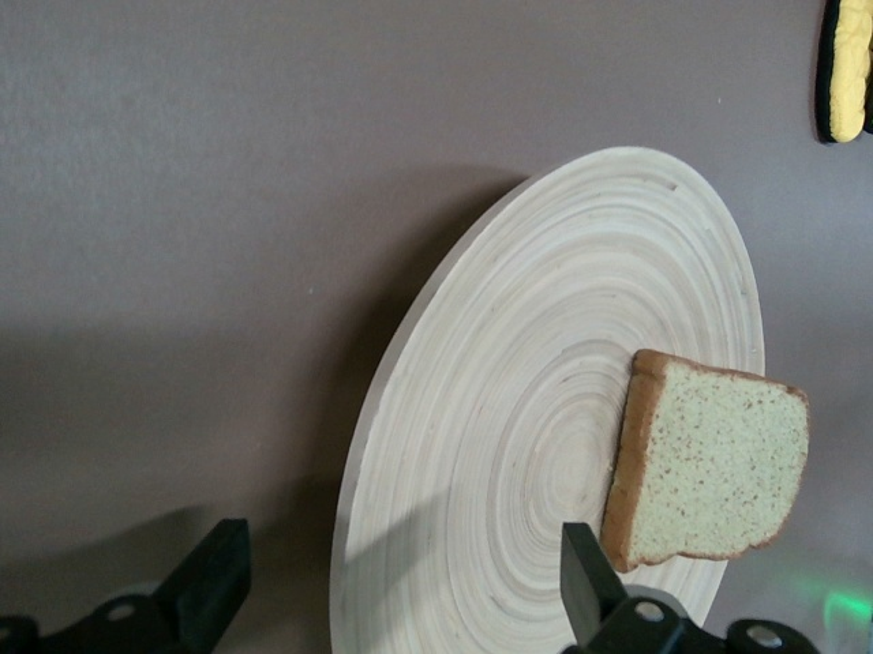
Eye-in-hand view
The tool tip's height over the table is 4 centimeters.
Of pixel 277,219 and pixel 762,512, pixel 762,512 is higher.
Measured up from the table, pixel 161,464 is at 0 centimeters.
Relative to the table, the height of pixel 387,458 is 4 centimeters.
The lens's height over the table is 17 centimeters.
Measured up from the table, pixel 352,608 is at 4 centimeters.
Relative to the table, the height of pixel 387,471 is 4 centimeters.
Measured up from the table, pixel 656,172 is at 4 centimeters.
